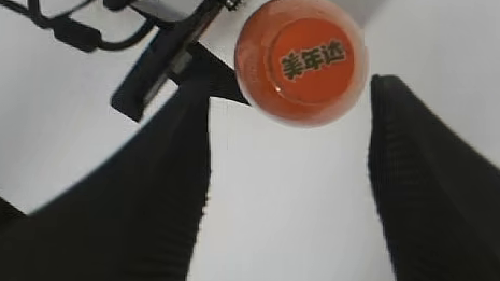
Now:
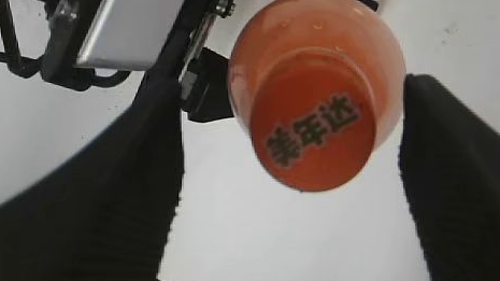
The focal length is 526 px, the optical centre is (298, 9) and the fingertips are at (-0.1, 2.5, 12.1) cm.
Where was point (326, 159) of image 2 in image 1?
[319, 81]
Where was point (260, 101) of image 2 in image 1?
[281, 34]
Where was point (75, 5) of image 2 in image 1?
out of view
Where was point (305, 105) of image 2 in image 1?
[312, 42]
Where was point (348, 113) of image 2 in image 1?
[339, 53]
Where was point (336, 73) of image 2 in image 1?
[335, 26]
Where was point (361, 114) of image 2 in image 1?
[346, 57]
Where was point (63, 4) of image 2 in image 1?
out of view
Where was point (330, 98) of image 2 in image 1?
[329, 41]
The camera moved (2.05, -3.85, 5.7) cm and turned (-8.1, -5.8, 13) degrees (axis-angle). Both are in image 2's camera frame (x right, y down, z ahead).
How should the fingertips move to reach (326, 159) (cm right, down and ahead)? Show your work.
In image 1: (319, 81)
Lens distortion: small
Without the rotation = (319, 81) rotated by (8.1, 5.8, -13) degrees = (379, -5)
Disparity in y = -5 - 159 = -164 px
Pixels from centre = -5 - 9 = -14 px
Depth = (focal length × move down - pixels from centre × move ahead) / disparity = (526 × (-3.85) - (-14) × 5.7) / (-164) = (-2025.1 - (-79.8)) / (-164) = -1945.3 / (-164) = 11.9 cm
Right of the camera = (x - centre x) × depth / focal length = (326 - 298) × 11.9 / 526 = 0.6 cm
Down from the camera = (y - centre y) × depth / focal length = (159 - 9) × 11.9 / 526 = 3.4 cm
From the fingertips = (right, down, depth) - fingertips = (0.6, 3.4, 11.9) - (-0.1, 2.5, 12.1) = (0.7, 0.9, -0.2) cm
Between the fingers? yes
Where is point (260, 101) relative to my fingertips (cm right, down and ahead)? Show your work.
In image 1: (281, 34)
Lens distortion: small
Without the rotation = (281, 34) rotated by (8.1, 5.8, -13) degrees = (332, -43)
Disparity in y = -43 - 101 = -144 px
Pixels from centre = -43 - 9 = -52 px
Depth = (focal length × move down - pixels from centre × move ahead) / disparity = (526 × (-3.85) - (-52) × 5.7) / (-144) = (-2025.1 - (-296.4)) / (-144) = -1728.7 / (-144) = 12.0 cm
Right of the camera = (x - centre x) × depth / focal length = (260 - 298) × 12.0 / 526 = -0.9 cm
Down from the camera = (y - centre y) × depth / focal length = (101 - 9) × 12.0 / 526 = 2.1 cm
From the fingertips = (right, down, depth) - fingertips = (-0.9, 2.1, 12.0) - (-0.1, 2.5, 12.1) = (-0.8, -0.4, -0.1) cm
Between the fingers? yes
